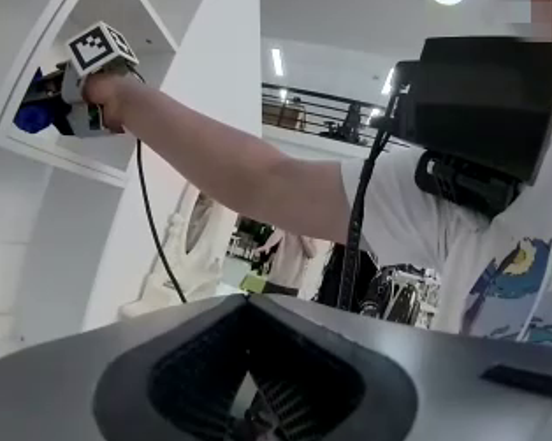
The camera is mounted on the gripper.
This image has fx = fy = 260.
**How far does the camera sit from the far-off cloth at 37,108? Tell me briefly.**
Roughly 11.0 inches.

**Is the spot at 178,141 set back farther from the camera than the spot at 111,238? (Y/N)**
N

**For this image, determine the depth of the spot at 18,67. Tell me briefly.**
7.7 inches, roughly.

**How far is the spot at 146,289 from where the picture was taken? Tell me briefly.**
It's 45.6 inches away.

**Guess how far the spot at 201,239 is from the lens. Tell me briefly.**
The camera is 65.9 inches from the spot at 201,239.

